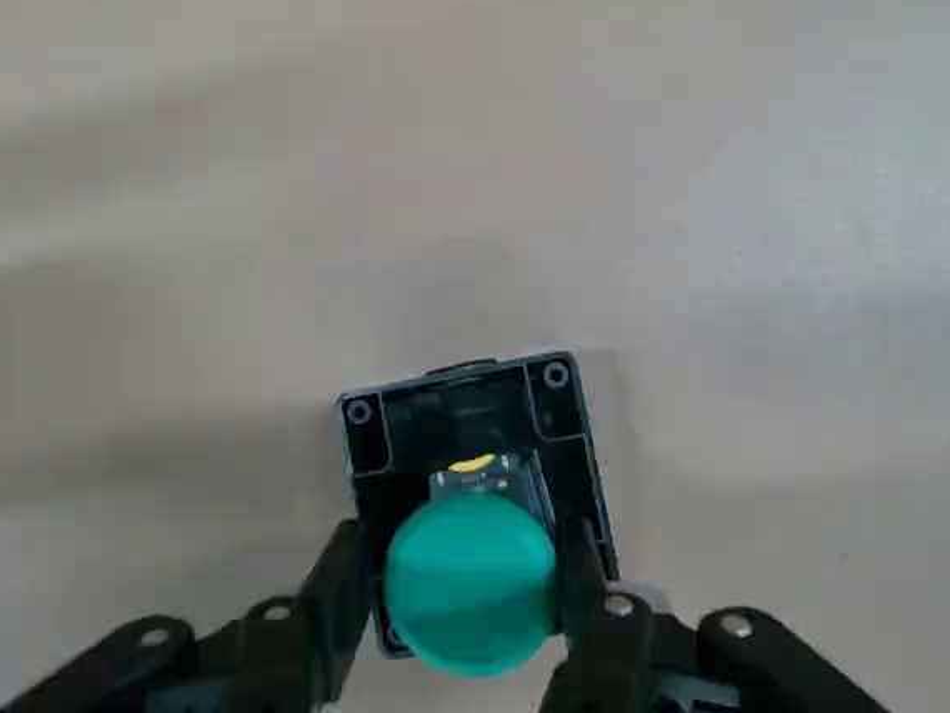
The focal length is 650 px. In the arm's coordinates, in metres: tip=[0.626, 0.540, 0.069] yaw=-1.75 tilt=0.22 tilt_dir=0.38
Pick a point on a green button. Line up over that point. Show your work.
Green button: pixel (470, 585)
Where the gripper would land: (468, 542)
Offset right in the image ≈ 0.003 m
Offset up in the image ≈ -0.006 m
Image right, in the arm's axes = (cos(yaw), sin(yaw)) = (cos(-1.75), sin(-1.75)) = (-0.178, -0.984)
Image up, in the arm's axes = (-sin(yaw), cos(yaw)) = (0.984, -0.178)
Move = offset right · image right + offset up · image up = 0.003 · (-0.178, -0.984) + (-0.006) · (0.984, -0.178) = (-0.006, -0.002) m
Goal = tip + move = (0.626, 0.540) + (-0.006, -0.002) = (0.620, 0.538) m
Distance to move = √((-0.006)² + (-0.002)²) = 0.006 m
Lined up to begin with (within 0.02 m)? 0.006 < 0.02, so yes
